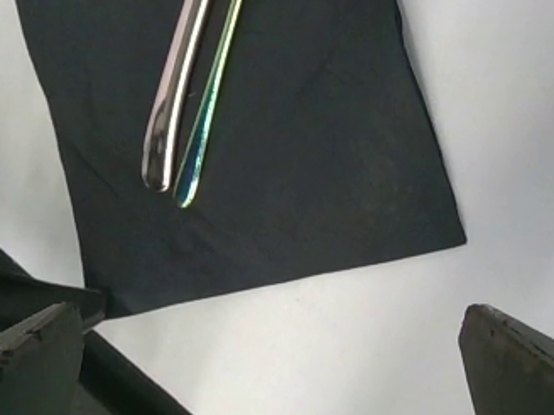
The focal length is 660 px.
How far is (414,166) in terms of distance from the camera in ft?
0.837

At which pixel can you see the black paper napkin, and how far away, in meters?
(303, 135), 0.280 meters

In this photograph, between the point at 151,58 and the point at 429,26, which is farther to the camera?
the point at 151,58

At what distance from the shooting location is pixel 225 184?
30.8 centimetres

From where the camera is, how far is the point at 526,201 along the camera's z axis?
0.772ft

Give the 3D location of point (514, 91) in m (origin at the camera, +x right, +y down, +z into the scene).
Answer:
(0.082, -0.040, 0.230)

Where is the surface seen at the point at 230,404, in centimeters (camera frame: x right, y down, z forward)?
(-2.4, 10.2, 33.8)

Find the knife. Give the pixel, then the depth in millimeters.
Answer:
(188, 17), 300 millimeters

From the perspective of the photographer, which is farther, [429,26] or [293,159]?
[293,159]

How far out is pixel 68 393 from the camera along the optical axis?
0.455 ft

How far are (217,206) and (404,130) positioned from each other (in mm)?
101

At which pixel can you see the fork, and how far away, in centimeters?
[203,137], 30.9 centimeters

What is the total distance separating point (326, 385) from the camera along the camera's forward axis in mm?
301

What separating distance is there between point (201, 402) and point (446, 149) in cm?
19.3

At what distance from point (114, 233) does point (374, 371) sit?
0.525ft

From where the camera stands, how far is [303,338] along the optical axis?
0.994ft

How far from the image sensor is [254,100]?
0.290m

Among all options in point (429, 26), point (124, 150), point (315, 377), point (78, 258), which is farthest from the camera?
point (78, 258)

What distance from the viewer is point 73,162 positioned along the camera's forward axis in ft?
1.199

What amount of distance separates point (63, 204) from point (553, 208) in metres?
0.264
